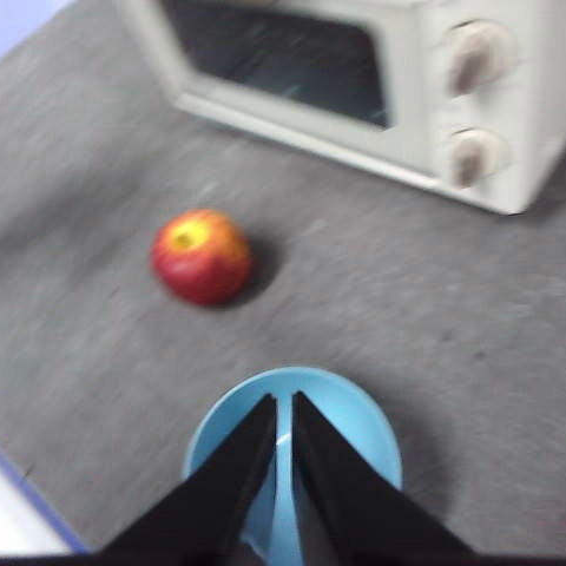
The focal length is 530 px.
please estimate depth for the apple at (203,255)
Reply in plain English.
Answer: Relative to the camera, the apple at (203,255) sits at a depth of 39.0 centimeters.
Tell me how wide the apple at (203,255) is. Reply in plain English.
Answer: The apple at (203,255) is roughly 7.0 centimeters across.
